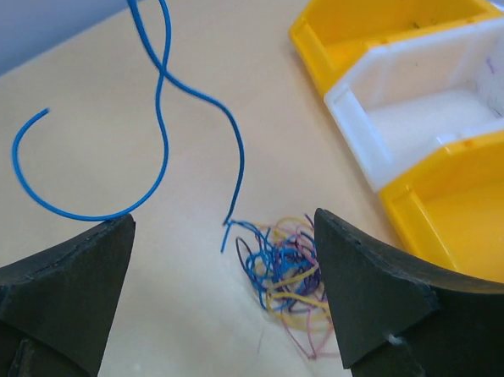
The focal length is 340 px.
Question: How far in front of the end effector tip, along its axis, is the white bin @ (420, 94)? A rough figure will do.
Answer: It's 9 in.

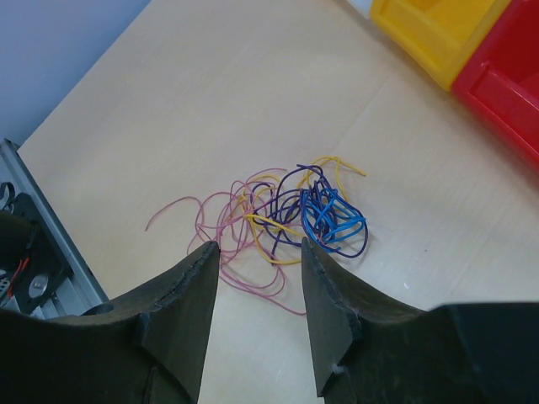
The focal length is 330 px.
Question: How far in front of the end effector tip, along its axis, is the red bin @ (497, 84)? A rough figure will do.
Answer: It's 4 in.

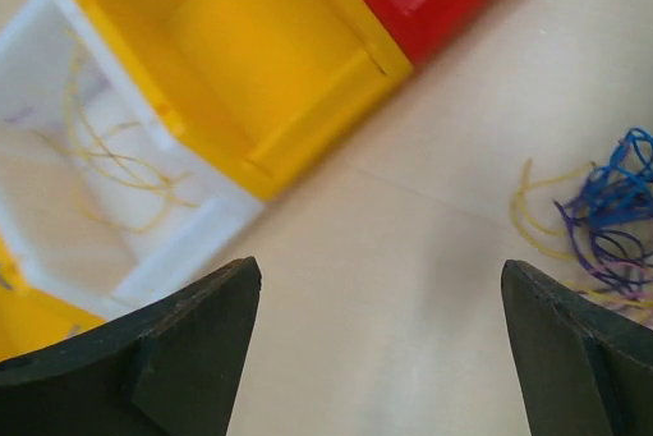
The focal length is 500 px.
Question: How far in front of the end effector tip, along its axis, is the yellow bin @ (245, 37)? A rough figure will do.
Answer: It's 9 in.

